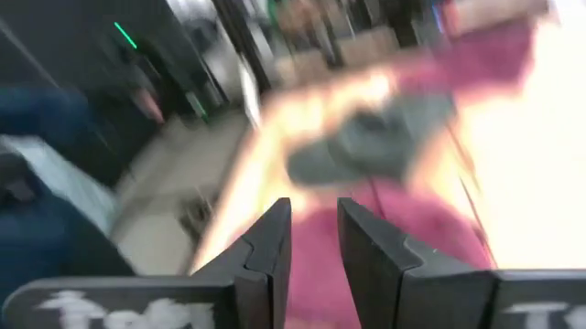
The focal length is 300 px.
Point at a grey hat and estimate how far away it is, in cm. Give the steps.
Pixel: (371, 149)
Edges: (293, 181), (452, 116)
Span in the image = sqrt((452 - 293)^2 + (181 - 116)^2) = 172 px
Real span ≈ 26.0 cm
Distance from the camera = focal length * real span / span in the image = 300 * 26.0 / 172 = 45.3 cm
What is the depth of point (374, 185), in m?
0.35
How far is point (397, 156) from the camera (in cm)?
39.4
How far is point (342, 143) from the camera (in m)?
0.47
